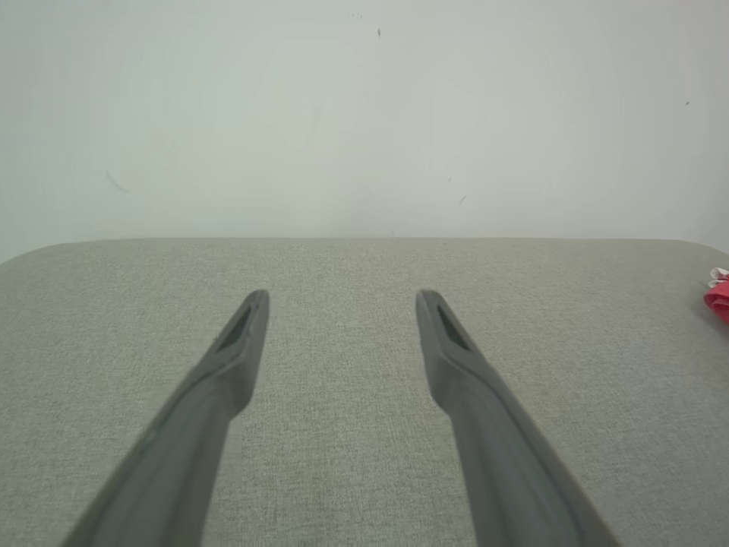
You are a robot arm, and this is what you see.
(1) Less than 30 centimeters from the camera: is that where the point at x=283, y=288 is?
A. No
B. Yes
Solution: A
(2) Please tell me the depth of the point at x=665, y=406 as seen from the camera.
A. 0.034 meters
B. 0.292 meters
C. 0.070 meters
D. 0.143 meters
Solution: B
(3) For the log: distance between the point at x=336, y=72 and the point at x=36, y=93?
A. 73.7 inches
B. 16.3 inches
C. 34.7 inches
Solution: B
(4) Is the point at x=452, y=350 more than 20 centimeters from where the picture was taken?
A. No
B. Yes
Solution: A
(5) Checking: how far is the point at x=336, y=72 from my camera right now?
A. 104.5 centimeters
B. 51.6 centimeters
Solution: B
